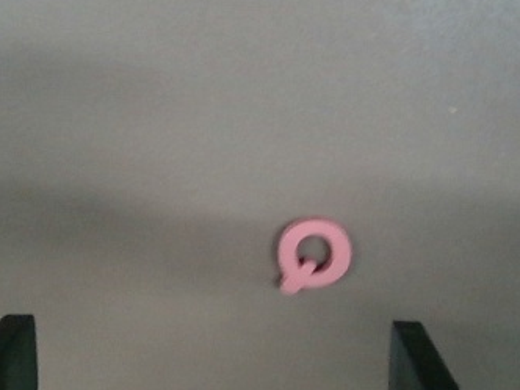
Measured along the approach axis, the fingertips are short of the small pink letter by 107 mm.
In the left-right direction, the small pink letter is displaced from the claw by 32 mm right.
